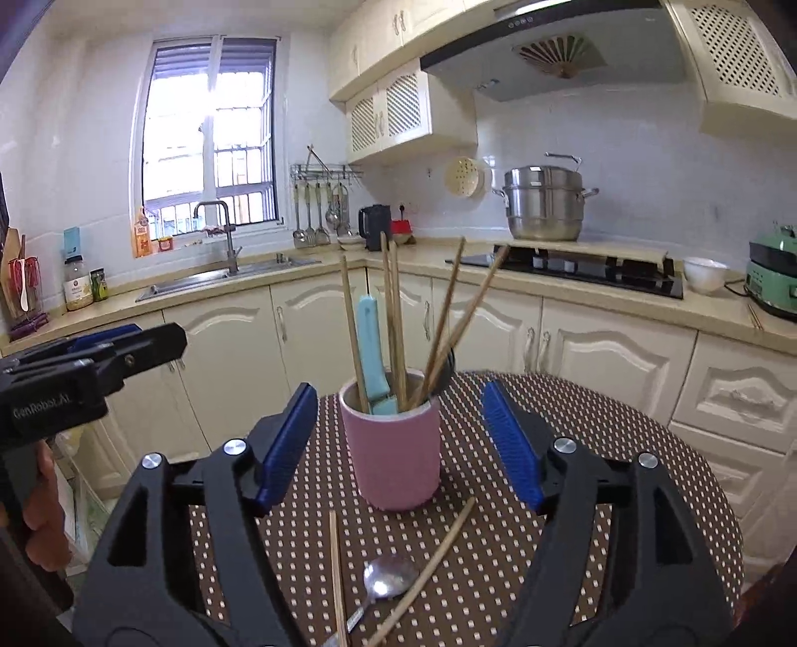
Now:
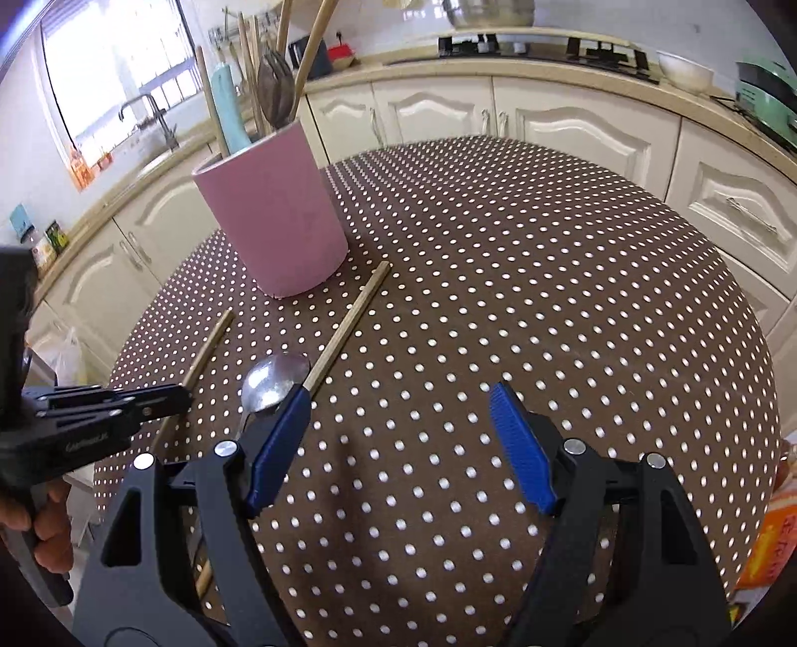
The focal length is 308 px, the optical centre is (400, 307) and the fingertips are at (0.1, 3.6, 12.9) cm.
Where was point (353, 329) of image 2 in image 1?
[451, 546]
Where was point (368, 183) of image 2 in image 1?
[449, 415]
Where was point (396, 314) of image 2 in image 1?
[483, 538]
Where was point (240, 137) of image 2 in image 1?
[380, 379]
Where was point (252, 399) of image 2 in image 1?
[375, 587]
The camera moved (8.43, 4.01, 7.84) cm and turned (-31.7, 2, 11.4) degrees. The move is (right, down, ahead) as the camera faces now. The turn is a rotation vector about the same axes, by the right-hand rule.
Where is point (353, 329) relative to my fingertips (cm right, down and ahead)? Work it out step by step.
Match in image 1: (451, 546)
Lens distortion: too large to triangulate
Depth ≈ 17.6 cm
Right of the camera = (x - centre x) · depth / focal length = (353 - 400) · 17.6 / 308 = -2.7 cm
Down from the camera = (y - centre y) · depth / focal length = (329 - 307) · 17.6 / 308 = 1.3 cm
From the fingertips = (right, down, depth) - fingertips = (-2.7, 1.3, 17.6) - (0.1, 3.6, 12.9) = (-2.8, -2.3, 4.7) cm
Is that point where the fingertips would close? no
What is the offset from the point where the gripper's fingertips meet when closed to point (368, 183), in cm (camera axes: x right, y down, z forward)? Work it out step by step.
Match in image 1: (449, 415)
Lens distortion: too large to triangulate
Depth ≈ 30.1 cm
Right of the camera ≈ -3.3 cm
Down from the camera ≈ -12.9 cm
From the fingertips = (right, down, depth) - fingertips = (-3.3, -12.9, 30.1) - (0.1, 3.6, 12.9) = (-3.4, -16.5, 17.2) cm
Is that point where the fingertips would close? no
